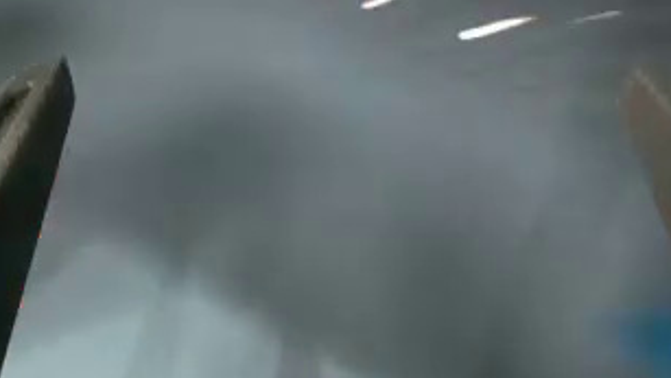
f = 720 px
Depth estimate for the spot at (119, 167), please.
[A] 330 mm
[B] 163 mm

A

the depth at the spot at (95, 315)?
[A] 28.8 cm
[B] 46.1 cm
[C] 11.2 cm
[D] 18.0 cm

A

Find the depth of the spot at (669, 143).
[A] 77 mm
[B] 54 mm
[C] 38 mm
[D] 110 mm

D

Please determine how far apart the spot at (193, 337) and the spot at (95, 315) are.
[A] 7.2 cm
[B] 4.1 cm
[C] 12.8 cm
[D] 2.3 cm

B

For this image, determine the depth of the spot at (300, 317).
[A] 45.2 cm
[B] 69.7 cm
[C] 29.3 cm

C

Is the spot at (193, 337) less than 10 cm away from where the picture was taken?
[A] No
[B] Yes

A

